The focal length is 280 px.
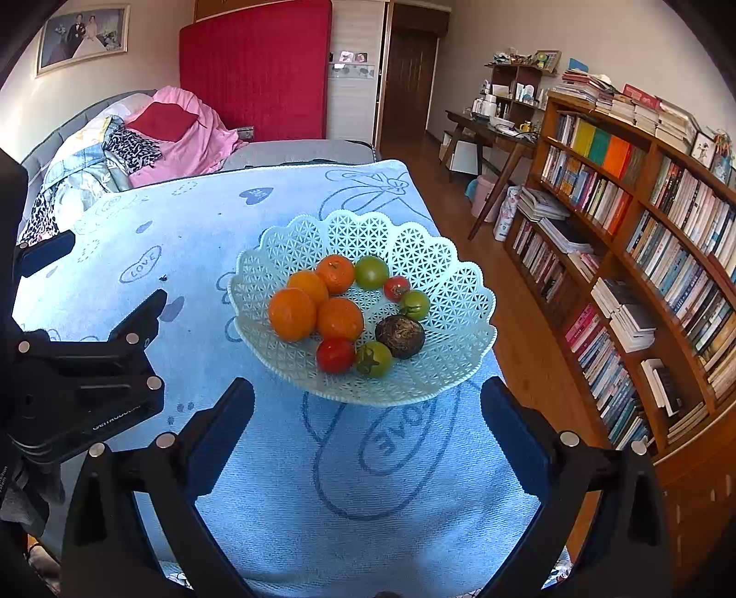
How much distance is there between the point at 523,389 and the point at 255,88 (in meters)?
3.385

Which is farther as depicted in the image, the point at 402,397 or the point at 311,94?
the point at 311,94

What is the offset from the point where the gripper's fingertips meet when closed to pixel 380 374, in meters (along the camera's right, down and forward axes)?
(0.011, 0.017, 0.075)

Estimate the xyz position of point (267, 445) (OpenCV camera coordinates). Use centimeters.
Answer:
(-6.8, 9.9, 17.0)

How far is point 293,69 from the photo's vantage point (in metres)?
2.104

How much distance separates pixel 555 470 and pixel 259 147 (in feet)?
7.780

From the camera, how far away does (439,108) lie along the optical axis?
3798mm

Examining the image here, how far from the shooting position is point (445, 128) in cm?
361.8

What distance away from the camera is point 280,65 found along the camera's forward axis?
205.0 cm

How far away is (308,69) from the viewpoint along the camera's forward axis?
2.129 meters

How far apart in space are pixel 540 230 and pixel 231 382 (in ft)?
5.502

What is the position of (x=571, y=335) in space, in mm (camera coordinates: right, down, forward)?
(1017, 167, 1116)

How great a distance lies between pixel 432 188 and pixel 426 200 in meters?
0.324

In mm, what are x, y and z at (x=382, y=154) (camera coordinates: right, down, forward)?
(213, -1774, 3098)

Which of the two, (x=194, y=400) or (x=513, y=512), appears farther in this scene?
(x=194, y=400)

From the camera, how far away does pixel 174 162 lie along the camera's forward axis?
1135mm

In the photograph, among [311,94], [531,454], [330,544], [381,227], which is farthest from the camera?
[311,94]

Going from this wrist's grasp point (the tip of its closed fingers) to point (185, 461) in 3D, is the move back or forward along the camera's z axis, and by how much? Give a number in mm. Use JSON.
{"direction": "back", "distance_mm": 72}

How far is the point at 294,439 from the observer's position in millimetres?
175

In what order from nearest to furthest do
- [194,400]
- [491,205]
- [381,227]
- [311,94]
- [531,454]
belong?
[531,454]
[194,400]
[381,227]
[491,205]
[311,94]

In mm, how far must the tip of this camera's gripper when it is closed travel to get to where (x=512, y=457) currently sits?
74

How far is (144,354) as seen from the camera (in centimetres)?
10.4

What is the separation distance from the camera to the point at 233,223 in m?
0.377

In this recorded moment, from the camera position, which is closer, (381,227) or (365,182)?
(381,227)

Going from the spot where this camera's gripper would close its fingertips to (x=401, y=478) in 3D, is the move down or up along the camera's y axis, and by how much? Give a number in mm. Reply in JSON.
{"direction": "down", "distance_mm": 82}

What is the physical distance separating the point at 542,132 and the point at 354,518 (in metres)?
1.849

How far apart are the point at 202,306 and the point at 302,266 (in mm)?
117
